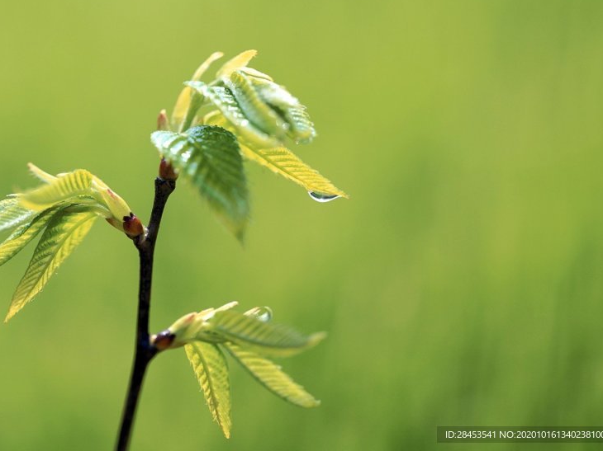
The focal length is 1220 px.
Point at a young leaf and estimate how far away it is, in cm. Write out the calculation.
Pixel: (282, 164)
Edges: (204, 116), (346, 198)
Span in pixels = √((346 - 204)² + (198 - 116)²) = 164 px
Real span ≈ 2.8 cm
Depth = focal length × real span / span in pixels = 1220 × 2.8 / 164 = 20.8 cm
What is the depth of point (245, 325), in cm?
19.1
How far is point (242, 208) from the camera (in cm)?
17.3
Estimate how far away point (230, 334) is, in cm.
19.2
